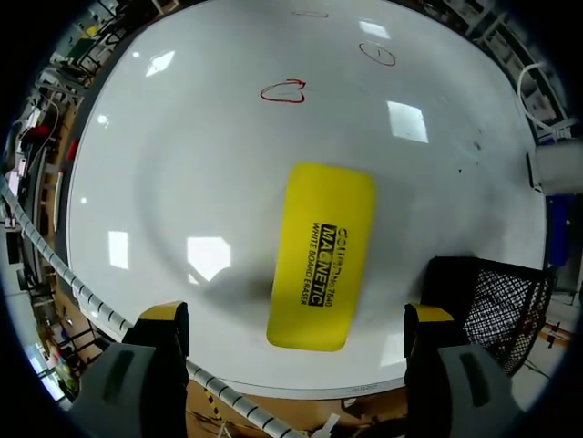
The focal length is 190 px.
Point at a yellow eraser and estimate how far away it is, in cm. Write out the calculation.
Location: (329, 210)
Endpoints: (279, 252), (364, 264)
Span in the image = √((364 - 279)² + (264 - 252)²) = 86 px
Real span ≈ 4.7 cm
Depth = focal length · real span / span in the image = 190 · 4.7 / 86 = 10.4 cm
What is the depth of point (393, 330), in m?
0.12
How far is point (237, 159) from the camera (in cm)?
12.9
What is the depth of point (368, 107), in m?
0.13
